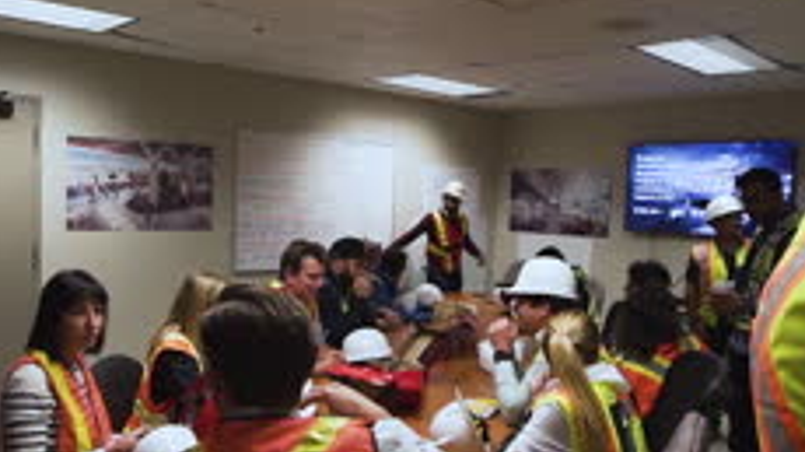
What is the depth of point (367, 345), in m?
2.68
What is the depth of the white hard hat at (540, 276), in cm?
252.7
